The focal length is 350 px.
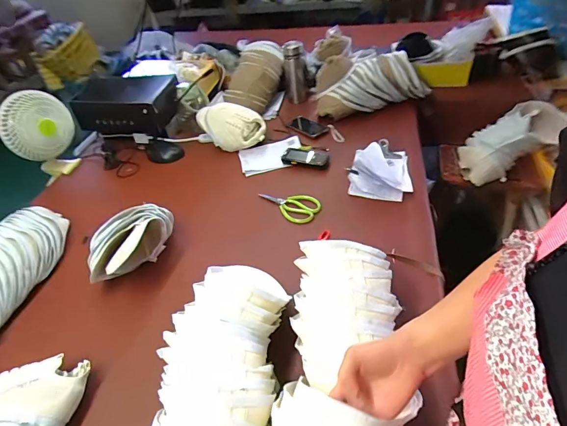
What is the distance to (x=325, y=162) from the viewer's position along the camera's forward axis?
1084mm

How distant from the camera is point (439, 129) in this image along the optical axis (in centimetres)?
133.7

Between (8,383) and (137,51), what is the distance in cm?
197.8

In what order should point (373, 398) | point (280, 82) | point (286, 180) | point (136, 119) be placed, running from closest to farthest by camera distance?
1. point (373, 398)
2. point (286, 180)
3. point (136, 119)
4. point (280, 82)

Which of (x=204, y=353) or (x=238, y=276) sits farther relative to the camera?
(x=238, y=276)

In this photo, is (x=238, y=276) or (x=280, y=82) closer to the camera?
(x=238, y=276)

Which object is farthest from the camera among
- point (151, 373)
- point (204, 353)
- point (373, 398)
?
point (151, 373)

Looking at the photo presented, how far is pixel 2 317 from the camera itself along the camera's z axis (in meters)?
0.768

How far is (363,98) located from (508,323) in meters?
1.077

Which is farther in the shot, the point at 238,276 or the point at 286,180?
the point at 286,180

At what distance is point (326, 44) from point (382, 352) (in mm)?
1123

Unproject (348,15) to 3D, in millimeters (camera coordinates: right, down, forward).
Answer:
(435, -1321, 2364)

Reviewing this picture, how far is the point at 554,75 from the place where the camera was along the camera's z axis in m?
1.181

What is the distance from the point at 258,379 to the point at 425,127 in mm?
1121

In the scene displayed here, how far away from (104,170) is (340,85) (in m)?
0.866

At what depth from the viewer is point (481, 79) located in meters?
1.293

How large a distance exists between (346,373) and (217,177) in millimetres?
771

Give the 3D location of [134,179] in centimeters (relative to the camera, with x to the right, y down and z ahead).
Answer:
(-50.0, -11.1, 118.7)

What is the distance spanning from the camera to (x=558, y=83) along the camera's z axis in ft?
3.911

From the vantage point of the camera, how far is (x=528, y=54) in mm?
1184

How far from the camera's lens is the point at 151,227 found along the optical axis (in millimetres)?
806

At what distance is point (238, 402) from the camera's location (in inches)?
19.06

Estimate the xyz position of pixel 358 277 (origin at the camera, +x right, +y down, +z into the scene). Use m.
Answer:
(0.128, 0.110, 0.606)
